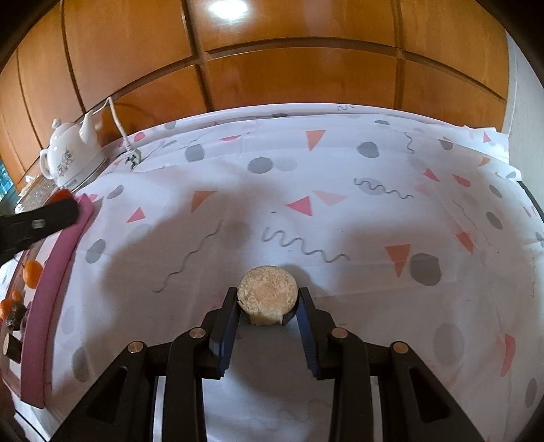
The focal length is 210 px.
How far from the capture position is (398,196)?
0.179 m

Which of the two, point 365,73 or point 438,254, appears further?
point 365,73

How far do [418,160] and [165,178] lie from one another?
339mm

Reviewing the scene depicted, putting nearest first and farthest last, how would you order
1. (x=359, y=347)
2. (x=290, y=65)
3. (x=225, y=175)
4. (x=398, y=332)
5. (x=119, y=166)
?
1. (x=359, y=347)
2. (x=398, y=332)
3. (x=225, y=175)
4. (x=290, y=65)
5. (x=119, y=166)

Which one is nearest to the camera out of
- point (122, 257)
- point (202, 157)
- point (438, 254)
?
point (438, 254)

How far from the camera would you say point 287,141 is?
24.4 cm

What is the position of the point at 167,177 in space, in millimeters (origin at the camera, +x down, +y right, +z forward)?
(-79, -132, 247)

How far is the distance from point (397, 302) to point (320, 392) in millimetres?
73

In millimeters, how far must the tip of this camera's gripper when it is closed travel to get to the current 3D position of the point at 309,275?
30

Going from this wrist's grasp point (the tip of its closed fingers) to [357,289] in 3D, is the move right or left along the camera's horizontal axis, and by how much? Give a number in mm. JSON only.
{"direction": "right", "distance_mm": 58}

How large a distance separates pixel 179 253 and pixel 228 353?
106mm

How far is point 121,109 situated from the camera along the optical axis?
34.7 centimetres

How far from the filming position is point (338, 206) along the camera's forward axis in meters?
0.178

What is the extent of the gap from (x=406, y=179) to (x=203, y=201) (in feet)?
0.750

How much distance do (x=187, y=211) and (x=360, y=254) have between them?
0.162 metres

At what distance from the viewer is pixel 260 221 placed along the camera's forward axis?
0.177 metres

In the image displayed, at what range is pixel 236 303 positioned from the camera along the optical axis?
4.22 inches

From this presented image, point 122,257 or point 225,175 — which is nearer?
point 122,257

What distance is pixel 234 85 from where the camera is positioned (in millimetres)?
325

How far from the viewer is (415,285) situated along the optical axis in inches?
4.57

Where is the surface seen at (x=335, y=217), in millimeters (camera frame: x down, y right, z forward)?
(-17, 58, 170)

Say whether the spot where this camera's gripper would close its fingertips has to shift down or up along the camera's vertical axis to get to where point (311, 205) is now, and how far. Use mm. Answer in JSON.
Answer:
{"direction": "up", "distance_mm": 64}

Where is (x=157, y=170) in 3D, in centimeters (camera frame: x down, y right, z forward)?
(-9.6, -15.7, 26.1)

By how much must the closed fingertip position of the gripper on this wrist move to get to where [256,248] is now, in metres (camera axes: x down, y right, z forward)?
(-0.028, -0.009, 0.028)

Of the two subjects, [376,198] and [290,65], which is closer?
[376,198]

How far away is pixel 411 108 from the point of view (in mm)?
291

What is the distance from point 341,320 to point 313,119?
1.025ft
